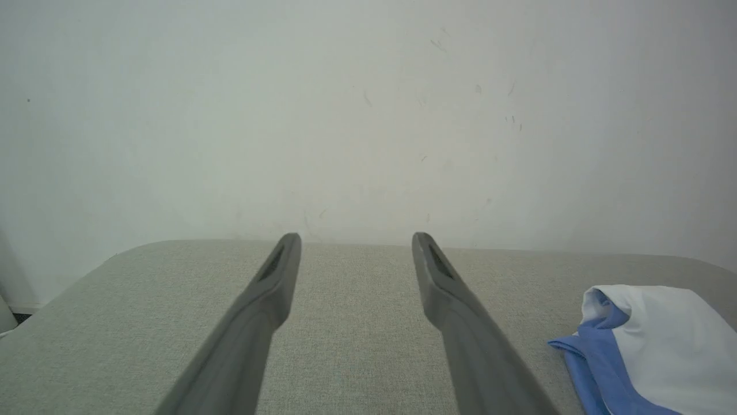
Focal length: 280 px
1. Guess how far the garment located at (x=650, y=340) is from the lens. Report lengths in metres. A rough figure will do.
0.20 metres.
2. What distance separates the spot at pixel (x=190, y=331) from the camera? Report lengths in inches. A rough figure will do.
11 inches.
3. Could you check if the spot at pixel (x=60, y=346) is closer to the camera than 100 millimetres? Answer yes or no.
No.
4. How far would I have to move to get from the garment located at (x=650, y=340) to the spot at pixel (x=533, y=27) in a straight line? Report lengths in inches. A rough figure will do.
19 inches.
